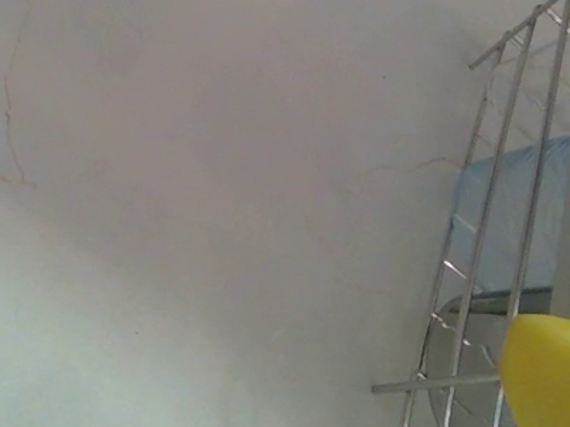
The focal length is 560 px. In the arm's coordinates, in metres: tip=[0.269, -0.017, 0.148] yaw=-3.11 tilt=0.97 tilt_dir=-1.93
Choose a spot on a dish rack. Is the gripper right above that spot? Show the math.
Dish rack: at (525, 225)
Going straight down, the gripper lands at: (46, 369)
Error right in the picture: about 0.172 m
Error up in the picture: about 0.054 m
Picture right, in the arm's axes = (cos(yaw), sin(yaw)) = (cos(-3.11), sin(-3.11)) = (-1.000, -0.032)
Picture up, in the arm's axes = (-sin(yaw), cos(yaw)) = (0.032, -1.000)
Move = error right * picture right + error up * picture up = 0.172 * (-1.000, -0.032) + 0.054 * (0.032, -1.000) = (-0.170, -0.060) m
Goal = tip + move = (0.269, -0.017) + (-0.170, -0.060) = (0.099, -0.077) m
Distance to move = sqrt((-0.170)^2 + (-0.060)^2) = 0.180 m
Lined up (within 0.02 m)? 0.180 >= 0.02, so no
